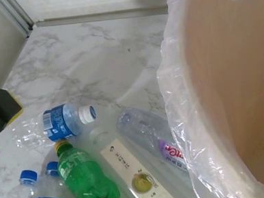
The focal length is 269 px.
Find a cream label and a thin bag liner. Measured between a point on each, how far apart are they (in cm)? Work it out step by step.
Cream label: pixel (138, 175), depth ≈ 36.1 cm
Thin bag liner: pixel (182, 111), depth ≈ 11.1 cm
Difference across the image ≈ 7.6 cm
Depth difference = 36.1 − 11.1 = 25.0 cm
Total distance = √(difference across the image² + depth difference²) = √(7.6² + 25.0²) = 26.1 cm
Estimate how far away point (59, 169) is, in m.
0.431
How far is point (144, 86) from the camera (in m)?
0.495
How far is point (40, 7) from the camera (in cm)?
74.1
